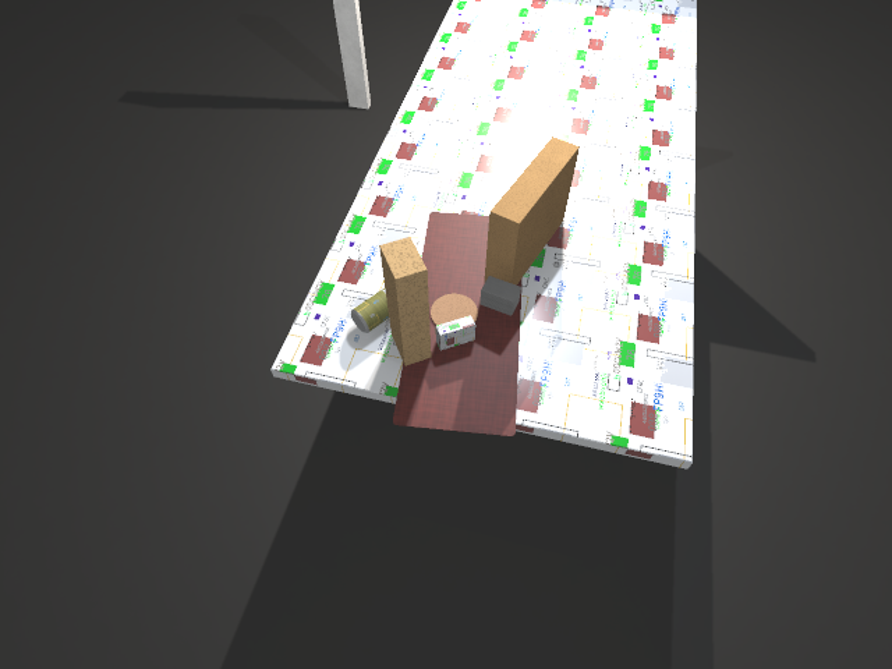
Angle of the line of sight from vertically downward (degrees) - 35°
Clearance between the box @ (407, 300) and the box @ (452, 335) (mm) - 21 millimetres
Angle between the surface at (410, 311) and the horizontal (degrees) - 90°
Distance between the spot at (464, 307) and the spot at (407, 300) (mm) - 246 millimetres
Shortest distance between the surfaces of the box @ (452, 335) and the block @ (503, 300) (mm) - 67 millimetres
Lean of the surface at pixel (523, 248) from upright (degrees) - 0°
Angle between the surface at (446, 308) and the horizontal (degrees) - 0°
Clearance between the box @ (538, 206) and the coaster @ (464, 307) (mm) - 53 millimetres
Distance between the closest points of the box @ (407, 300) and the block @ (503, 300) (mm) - 135 millimetres
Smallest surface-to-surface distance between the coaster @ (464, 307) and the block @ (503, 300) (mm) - 10 millimetres
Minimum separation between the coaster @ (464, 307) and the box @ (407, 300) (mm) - 33 millimetres
